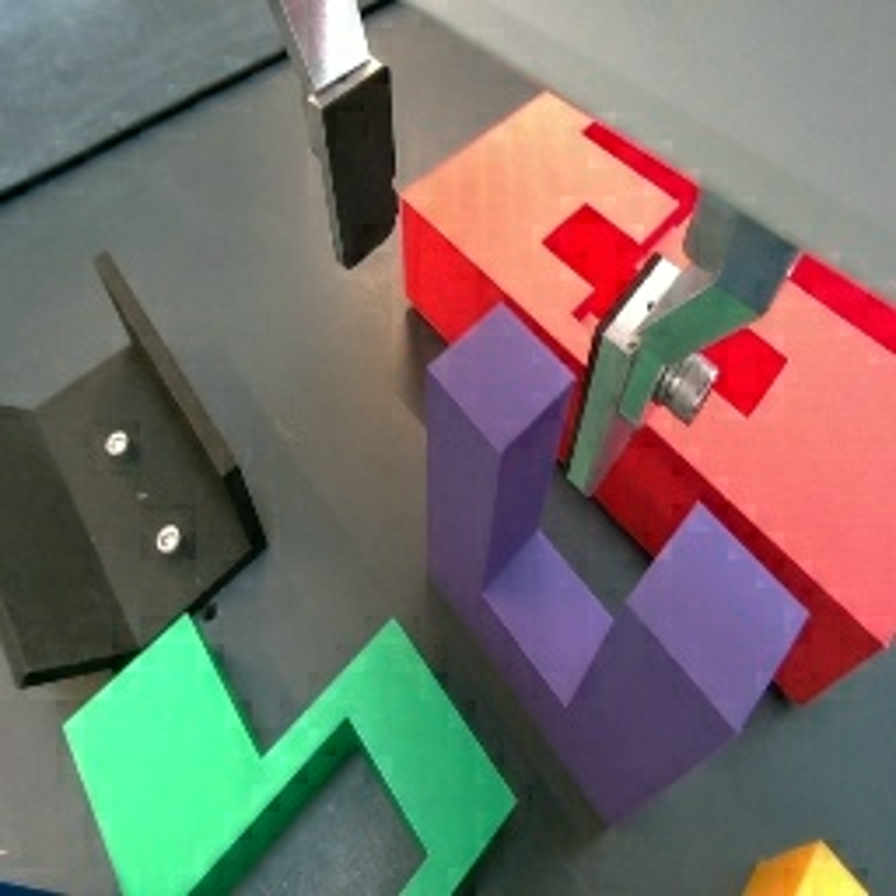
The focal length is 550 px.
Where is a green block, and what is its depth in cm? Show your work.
Position in the image: (183, 796)
Edge pixels: (75, 756), (484, 756)
Size in the image = 484 − 75 = 409 px
Real size ≈ 13.1 cm
Distance from the camera = focal length × real size ÷ size in the image = 550 × 13.1 ÷ 409 = 17.6 cm
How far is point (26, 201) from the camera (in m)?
0.34
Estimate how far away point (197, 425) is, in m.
0.21
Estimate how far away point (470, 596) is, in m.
0.20
